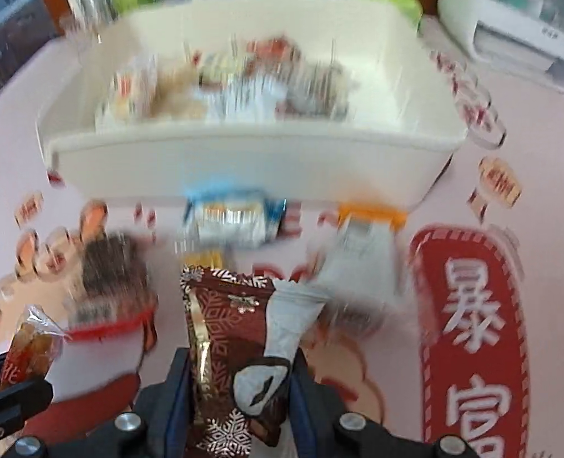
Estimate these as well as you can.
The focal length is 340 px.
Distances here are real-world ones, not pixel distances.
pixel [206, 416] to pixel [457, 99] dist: 415 mm.
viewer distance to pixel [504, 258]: 239 mm.
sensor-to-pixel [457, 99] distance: 351 mm.
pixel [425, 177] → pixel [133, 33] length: 362 mm.
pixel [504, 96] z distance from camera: 367 mm.
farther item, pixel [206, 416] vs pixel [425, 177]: Pixel [425, 177].
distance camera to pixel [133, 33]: 338 mm.
